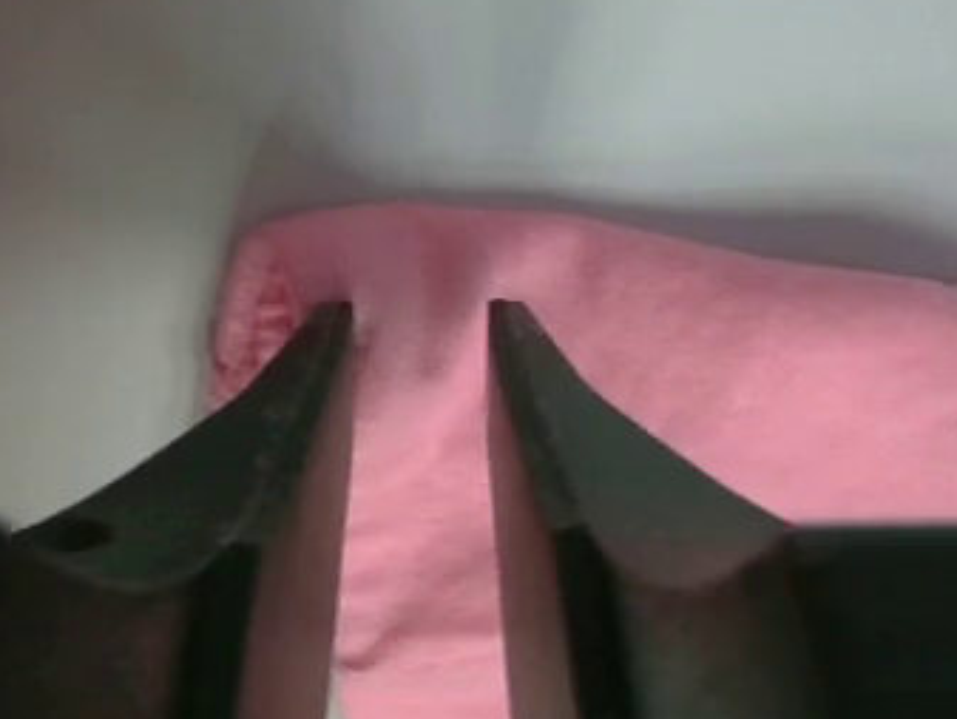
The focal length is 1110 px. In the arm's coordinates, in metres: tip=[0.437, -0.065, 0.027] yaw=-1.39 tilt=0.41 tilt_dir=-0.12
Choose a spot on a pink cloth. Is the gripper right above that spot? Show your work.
Pink cloth: pixel (839, 393)
Going straight down, the gripper lands at: (416, 324)
Error right in the image ≈ 0.062 m
Error up in the image ≈ -0.015 m
Image right, in the arm's axes = (cos(yaw), sin(yaw)) = (cos(-1.39), sin(-1.39)) = (0.180, -0.984)
Image up, in the arm's axes = (-sin(yaw), cos(yaw)) = (0.984, 0.180)
Move = error right × image right + error up × image up = 0.062 × (0.180, -0.984) + (-0.015) × (0.984, 0.180) = (-0.004, -0.064) m
New position = tip + move = (0.437, -0.065) + (-0.004, -0.064) = (0.433, -0.129) m
Length of the move = √((-0.004)² + (-0.064)²) = 0.064 m
Lined up (within 0.02 m)? 0.064 ≥ 0.02, so no
